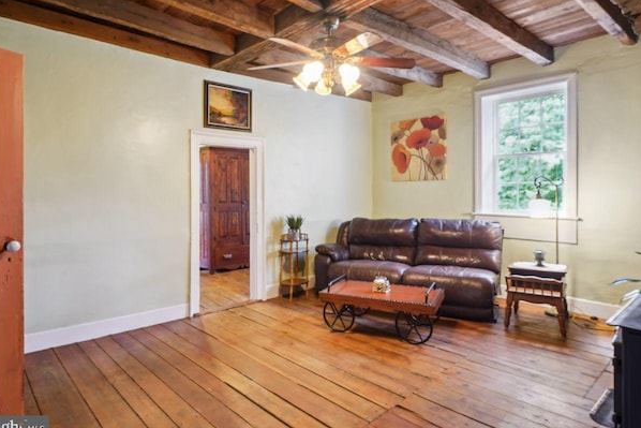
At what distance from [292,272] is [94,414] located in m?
2.73

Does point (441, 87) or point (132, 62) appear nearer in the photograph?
point (132, 62)

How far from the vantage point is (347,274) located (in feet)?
14.1

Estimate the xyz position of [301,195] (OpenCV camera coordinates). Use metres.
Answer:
(-0.25, -0.24, 4.92)

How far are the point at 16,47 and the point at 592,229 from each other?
5.46m

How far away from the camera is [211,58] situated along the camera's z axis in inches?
157

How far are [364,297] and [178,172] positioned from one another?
225cm

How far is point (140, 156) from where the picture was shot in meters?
3.58

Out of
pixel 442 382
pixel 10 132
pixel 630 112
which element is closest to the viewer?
pixel 10 132

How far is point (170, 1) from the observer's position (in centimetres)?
263

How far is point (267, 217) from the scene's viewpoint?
4.56 meters

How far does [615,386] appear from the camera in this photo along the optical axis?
1931mm

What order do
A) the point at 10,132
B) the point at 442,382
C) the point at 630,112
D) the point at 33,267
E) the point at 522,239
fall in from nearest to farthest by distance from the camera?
the point at 10,132
the point at 442,382
the point at 33,267
the point at 630,112
the point at 522,239

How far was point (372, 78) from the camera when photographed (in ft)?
16.0

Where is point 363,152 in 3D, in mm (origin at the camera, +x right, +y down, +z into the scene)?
(655, -924, 5656)

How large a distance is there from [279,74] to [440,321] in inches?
132

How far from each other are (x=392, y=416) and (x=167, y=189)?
9.53 feet

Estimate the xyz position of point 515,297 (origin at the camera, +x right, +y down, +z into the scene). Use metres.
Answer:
(1.80, 0.77, 3.48)

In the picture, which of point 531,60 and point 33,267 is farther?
point 531,60

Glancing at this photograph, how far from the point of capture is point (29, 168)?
299cm

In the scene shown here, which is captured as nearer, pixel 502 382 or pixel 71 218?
pixel 502 382

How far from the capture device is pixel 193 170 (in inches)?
155

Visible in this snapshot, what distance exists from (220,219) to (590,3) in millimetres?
5187
